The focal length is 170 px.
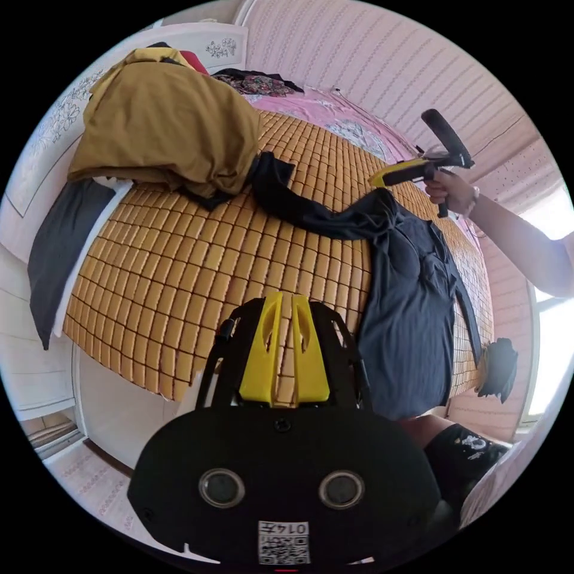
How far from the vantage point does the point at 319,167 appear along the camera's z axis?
31.4cm

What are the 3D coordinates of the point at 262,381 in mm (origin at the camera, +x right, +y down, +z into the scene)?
(-11, 37, 64)

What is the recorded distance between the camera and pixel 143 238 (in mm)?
187

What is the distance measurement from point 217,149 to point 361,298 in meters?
0.324

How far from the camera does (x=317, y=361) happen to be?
2.88 inches

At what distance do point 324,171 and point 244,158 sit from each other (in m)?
0.193

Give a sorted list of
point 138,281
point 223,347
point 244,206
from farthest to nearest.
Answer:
point 244,206 → point 138,281 → point 223,347

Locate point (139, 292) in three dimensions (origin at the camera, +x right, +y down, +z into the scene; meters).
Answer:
(-0.202, -0.001, 0.173)

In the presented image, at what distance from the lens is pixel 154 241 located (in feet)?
0.631

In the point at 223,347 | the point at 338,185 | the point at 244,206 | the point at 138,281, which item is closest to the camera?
the point at 223,347

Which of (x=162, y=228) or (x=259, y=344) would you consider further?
(x=162, y=228)

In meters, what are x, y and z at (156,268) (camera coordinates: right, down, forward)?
(-0.181, -0.032, 0.186)

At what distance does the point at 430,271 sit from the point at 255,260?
389mm

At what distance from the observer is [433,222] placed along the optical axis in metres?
0.437

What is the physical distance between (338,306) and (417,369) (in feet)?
0.734

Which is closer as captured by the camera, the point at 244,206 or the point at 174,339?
the point at 174,339

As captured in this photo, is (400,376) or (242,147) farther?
(400,376)

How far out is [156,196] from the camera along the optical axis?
0.670 ft

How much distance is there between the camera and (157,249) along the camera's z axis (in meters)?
0.191

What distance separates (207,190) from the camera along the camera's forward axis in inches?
8.23

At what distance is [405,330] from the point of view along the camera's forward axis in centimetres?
26.8

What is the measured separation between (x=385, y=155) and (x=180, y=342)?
869 millimetres

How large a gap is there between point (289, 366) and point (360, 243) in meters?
0.246
